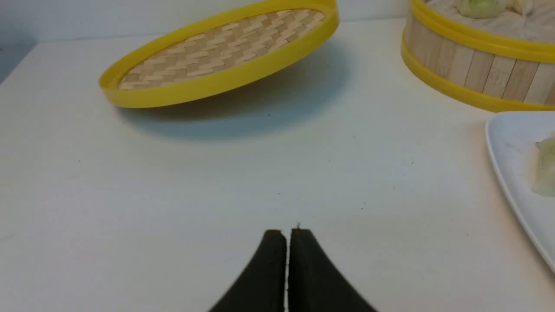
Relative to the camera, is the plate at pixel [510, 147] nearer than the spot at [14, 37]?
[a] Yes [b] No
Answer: [a]
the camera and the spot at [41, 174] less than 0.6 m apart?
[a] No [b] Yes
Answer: [b]
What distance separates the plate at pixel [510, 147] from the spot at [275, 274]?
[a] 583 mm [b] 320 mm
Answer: [b]
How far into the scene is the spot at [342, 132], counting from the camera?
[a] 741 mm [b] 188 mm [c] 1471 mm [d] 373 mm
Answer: [d]
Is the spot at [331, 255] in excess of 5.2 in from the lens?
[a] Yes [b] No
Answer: [a]
